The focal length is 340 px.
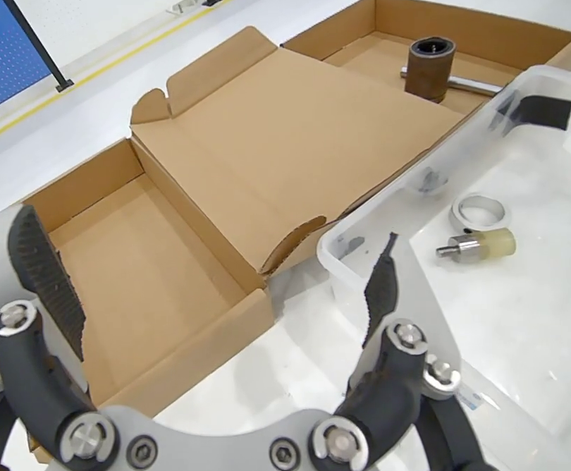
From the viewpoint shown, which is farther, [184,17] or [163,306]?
[184,17]

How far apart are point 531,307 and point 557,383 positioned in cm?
6.0

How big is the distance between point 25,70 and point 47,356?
9.525ft

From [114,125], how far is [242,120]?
1.709 metres

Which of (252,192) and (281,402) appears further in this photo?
(252,192)

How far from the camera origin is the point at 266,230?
0.313m

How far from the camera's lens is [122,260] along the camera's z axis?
386 millimetres

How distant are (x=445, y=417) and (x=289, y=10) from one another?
2.680 meters

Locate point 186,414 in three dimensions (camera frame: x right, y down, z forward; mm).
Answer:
(-84, 154, 284)

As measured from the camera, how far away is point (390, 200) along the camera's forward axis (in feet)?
1.012

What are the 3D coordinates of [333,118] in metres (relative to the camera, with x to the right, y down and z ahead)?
(0.055, -0.133, 0.399)

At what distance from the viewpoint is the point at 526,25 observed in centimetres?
46.3

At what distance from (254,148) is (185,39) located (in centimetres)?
243.2

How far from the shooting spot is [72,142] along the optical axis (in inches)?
68.88

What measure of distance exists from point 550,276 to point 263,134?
30.2 cm

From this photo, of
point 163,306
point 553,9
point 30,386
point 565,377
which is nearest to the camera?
point 30,386

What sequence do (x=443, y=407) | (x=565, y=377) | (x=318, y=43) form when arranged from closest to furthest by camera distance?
1. (x=443, y=407)
2. (x=565, y=377)
3. (x=318, y=43)

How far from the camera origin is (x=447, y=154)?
329mm

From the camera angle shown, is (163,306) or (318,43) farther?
(318,43)

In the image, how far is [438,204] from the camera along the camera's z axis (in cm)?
37.7

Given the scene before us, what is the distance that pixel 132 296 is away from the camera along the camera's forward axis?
1.169 ft

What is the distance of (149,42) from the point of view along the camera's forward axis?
7.825 feet

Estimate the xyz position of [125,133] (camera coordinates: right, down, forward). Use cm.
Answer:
(-87.6, -56.9, 172.6)
